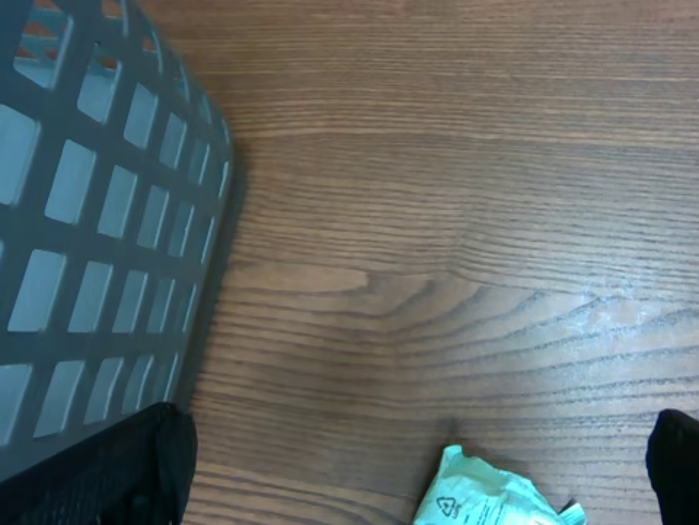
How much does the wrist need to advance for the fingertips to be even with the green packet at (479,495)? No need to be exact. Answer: roughly 88 mm
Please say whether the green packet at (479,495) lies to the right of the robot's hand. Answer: yes
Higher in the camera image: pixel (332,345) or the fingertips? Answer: pixel (332,345)
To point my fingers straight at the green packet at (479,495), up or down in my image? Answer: down
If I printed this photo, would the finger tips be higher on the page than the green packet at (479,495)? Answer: yes
